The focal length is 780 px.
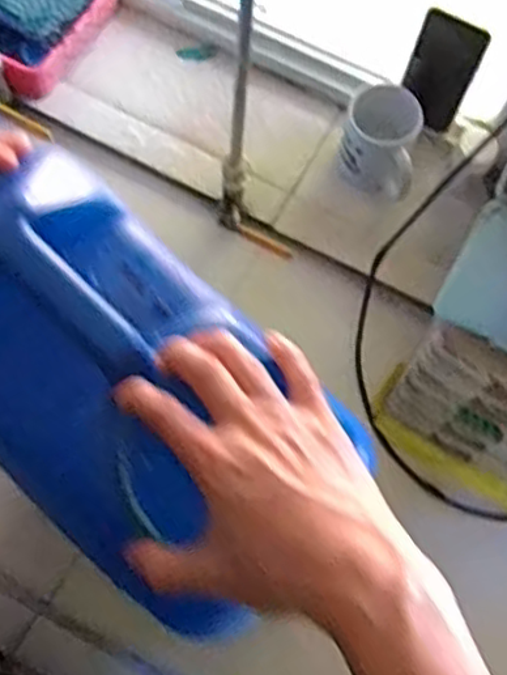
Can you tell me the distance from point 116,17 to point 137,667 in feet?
2.54

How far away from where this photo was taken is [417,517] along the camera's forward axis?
0.85m

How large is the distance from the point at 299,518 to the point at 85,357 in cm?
18.3

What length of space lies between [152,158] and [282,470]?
2.114 feet

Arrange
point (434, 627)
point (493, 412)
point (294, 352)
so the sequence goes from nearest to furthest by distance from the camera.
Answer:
point (434, 627) < point (294, 352) < point (493, 412)

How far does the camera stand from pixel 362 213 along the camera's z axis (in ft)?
3.06

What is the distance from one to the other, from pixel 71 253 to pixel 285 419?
18.7 centimetres

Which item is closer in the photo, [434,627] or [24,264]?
[434,627]

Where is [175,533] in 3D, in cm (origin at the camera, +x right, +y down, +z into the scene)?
(-4.0, 10.0, 40.3)

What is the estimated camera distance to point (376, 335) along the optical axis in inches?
34.61

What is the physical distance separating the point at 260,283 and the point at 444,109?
0.30 metres

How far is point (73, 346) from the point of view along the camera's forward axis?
1.516ft

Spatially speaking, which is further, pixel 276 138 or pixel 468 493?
pixel 276 138

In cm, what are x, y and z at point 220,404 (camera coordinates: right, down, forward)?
(-1.6, 3.3, 38.6)

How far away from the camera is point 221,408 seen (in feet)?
1.26

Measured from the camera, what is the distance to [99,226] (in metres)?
0.51

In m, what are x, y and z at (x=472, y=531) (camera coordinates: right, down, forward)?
(0.235, 0.208, 0.839)

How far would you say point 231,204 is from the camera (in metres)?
0.86

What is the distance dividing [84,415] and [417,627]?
0.785ft

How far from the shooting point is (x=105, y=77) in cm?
106.4

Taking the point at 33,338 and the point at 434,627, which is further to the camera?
the point at 33,338

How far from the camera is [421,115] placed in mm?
883

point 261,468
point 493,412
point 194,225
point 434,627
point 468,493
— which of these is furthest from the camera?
point 194,225
